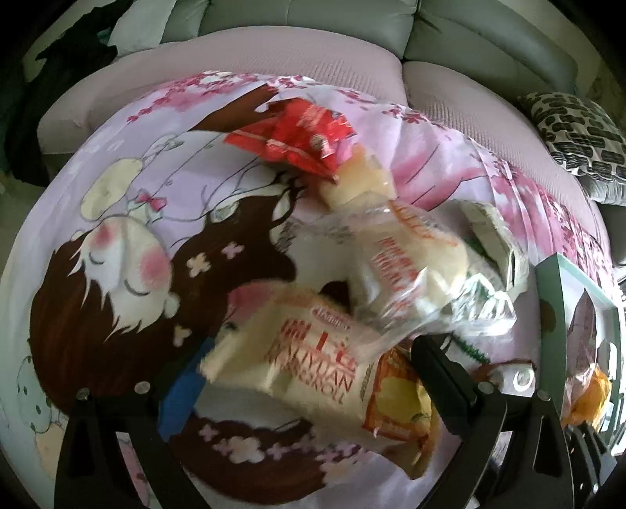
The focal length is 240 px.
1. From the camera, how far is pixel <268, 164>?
roughly 15.4 cm
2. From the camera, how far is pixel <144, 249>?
roughly 12.2 cm
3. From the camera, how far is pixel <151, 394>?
roughly 6.1 cm
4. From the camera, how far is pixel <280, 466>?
roughly 8.9 cm
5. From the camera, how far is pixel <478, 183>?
roughly 18.7 cm
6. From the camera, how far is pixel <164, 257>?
roughly 12.3 cm
